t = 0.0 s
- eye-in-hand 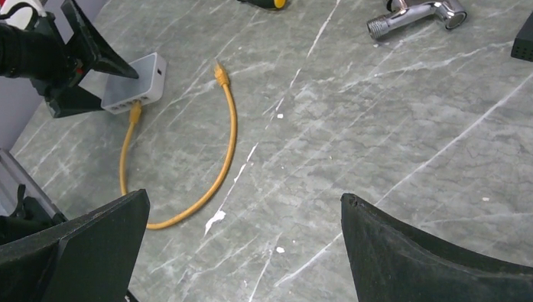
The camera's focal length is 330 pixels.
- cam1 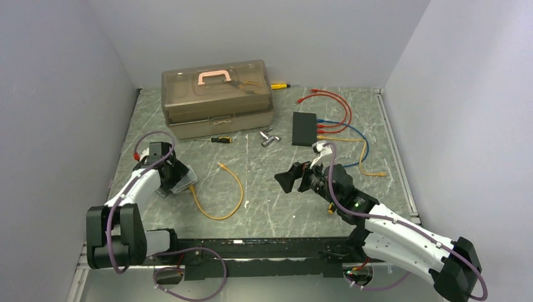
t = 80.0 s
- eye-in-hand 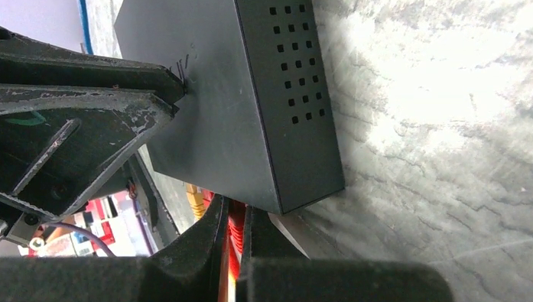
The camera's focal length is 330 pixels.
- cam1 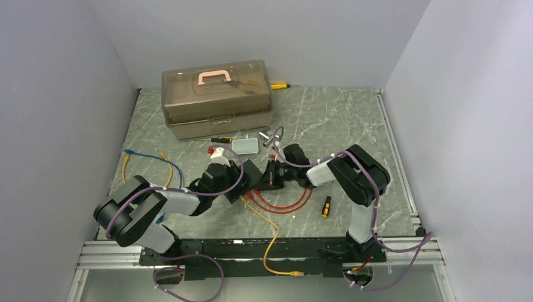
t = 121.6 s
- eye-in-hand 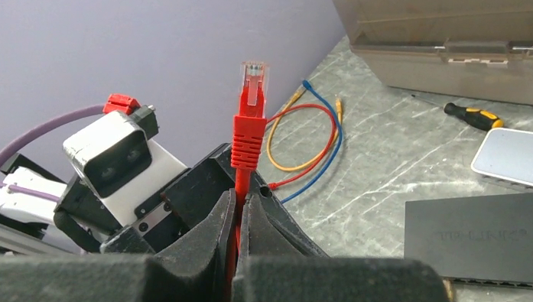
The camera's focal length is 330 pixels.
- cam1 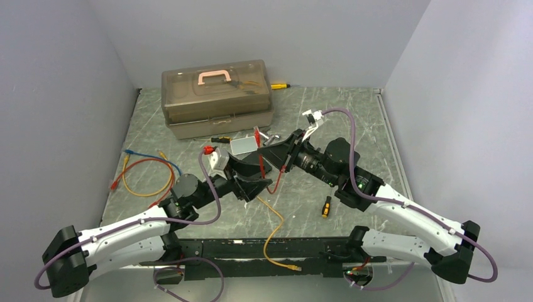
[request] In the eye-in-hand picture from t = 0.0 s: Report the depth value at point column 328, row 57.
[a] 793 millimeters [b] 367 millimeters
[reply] [b]
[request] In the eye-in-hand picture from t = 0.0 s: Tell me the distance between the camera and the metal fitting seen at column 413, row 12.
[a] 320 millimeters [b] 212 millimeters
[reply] [a]
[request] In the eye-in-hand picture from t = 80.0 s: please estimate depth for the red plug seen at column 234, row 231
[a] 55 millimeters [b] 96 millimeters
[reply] [b]
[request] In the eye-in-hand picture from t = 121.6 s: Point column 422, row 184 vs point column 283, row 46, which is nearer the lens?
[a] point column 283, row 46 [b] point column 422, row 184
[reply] [b]
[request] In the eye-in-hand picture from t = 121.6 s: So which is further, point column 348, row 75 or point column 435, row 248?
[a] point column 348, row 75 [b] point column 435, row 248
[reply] [a]
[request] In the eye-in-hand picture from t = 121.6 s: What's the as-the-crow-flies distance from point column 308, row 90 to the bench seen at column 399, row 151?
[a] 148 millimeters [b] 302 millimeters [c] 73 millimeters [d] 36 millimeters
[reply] [b]
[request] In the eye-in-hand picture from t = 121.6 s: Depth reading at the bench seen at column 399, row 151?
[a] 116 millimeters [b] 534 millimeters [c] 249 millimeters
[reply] [b]
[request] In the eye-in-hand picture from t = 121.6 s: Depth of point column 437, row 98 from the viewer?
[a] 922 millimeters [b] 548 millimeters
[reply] [b]
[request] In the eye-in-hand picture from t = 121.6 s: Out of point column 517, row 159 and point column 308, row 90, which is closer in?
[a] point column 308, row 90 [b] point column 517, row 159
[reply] [b]
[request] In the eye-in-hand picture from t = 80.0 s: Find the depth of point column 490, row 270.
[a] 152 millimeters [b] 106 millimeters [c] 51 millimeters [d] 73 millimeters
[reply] [d]
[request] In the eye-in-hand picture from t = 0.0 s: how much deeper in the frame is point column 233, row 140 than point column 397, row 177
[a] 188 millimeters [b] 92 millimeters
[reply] [b]
